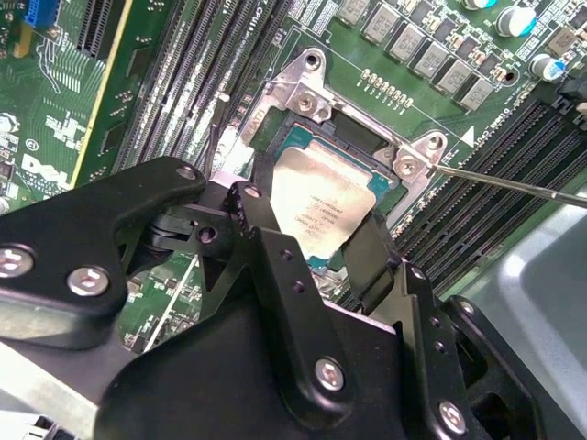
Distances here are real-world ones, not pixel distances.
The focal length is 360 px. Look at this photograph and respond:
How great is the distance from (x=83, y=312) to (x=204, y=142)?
0.328 feet

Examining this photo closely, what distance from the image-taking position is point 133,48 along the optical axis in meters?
0.109

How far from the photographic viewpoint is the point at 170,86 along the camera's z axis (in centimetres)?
13.4

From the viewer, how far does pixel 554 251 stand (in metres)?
0.153

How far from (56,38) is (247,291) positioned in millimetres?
118

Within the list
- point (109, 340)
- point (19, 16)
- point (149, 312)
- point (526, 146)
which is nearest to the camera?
point (109, 340)

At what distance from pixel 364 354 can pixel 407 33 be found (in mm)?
100

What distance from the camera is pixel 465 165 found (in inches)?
5.75

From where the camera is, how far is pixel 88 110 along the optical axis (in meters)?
0.143

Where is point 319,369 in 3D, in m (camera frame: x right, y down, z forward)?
(0.005, 0.026, 0.062)

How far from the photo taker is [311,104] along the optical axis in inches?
5.10

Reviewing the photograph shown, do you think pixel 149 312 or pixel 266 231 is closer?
pixel 266 231

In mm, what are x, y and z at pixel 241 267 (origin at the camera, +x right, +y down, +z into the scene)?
(-13, 13, 93)

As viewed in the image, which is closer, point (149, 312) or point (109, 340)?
point (109, 340)

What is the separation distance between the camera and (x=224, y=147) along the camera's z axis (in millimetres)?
146

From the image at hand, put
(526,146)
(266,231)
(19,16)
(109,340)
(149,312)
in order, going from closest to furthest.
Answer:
(109,340)
(266,231)
(19,16)
(526,146)
(149,312)

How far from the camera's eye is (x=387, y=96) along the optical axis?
13.4 centimetres

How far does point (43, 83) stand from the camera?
13.8 cm

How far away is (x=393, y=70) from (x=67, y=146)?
0.134 m

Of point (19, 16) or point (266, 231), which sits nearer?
point (266, 231)

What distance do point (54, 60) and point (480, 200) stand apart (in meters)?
0.177

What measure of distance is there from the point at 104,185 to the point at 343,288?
0.417ft

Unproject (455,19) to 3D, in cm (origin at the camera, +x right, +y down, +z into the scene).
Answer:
(5.5, -6.7, 12.0)
